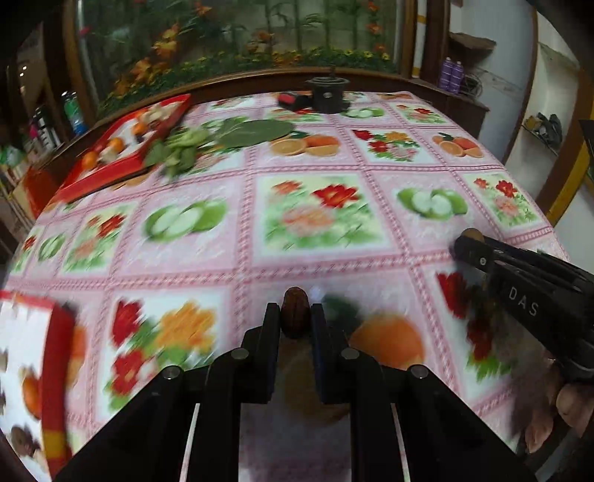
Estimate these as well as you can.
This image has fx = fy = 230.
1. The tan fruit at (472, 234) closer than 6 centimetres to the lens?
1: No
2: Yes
1
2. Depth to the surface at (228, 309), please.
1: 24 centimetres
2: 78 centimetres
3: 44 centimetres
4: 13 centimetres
4
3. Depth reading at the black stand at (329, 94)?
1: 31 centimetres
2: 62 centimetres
1
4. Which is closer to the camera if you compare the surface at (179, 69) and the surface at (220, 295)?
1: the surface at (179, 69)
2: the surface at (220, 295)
2
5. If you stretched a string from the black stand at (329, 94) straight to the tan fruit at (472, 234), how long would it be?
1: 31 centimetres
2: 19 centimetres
1
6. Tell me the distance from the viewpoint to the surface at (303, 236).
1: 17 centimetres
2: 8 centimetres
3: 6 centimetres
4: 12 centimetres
1
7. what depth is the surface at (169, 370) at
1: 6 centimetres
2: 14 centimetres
1
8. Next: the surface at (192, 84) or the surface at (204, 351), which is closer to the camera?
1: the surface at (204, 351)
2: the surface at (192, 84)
1
